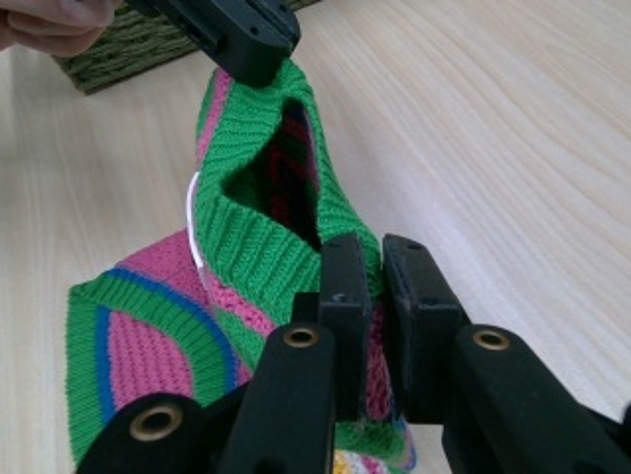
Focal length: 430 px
What depth does the camera see the surface at column 422, row 210 at? I need it in centimeters. No need to be exact.
=> The depth is 25 centimetres.
Find the distance between the surface at column 243, row 257 and the camera. I need it in centimeters. No need to be exact.
=> Around 10 centimetres.
Measure how far the surface at column 194, row 78 and the surface at column 466, row 437 are from each other. I need it in centimeters. No need to be exact.
=> They're about 33 centimetres apart.
The surface at column 466, row 437 — depth? I need it in centimeters. No need to be exact.
=> 6 centimetres from the camera.
If I drew a straight line from the surface at column 422, row 210 to the surface at column 54, row 293, how long would it be? I need it in centimeters. No need to be exact.
=> About 22 centimetres.
